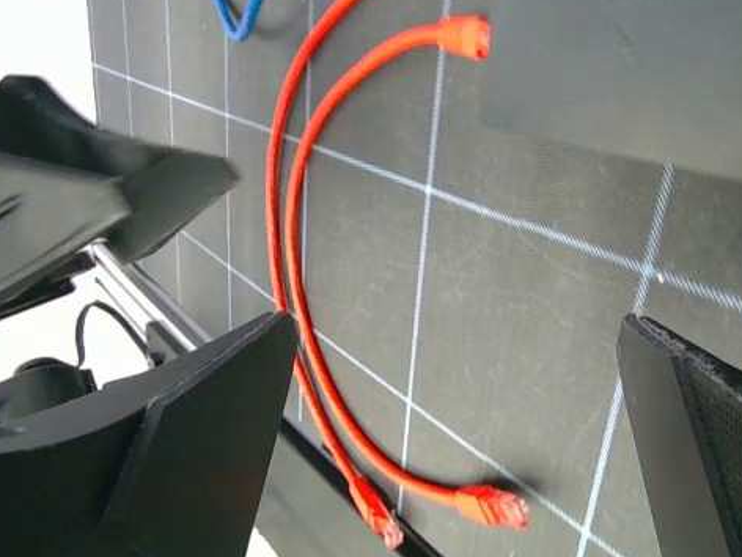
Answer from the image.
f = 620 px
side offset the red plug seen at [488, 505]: Right 1.2 centimeters
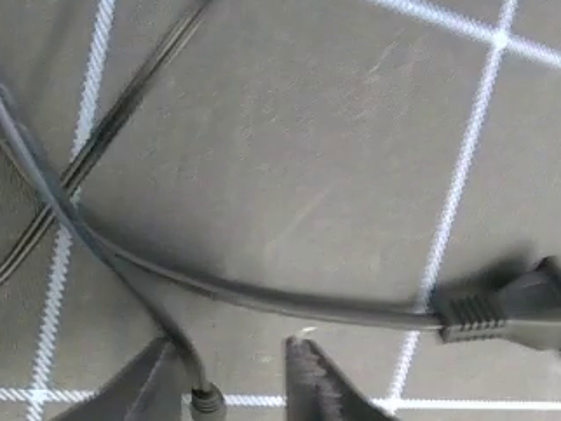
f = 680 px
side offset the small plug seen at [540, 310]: Right 9.1 centimeters
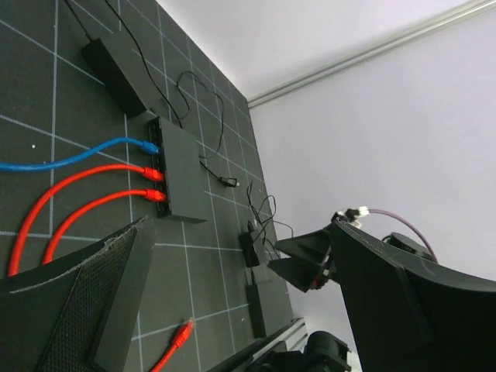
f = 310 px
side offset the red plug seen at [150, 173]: Left 12.9 centimeters
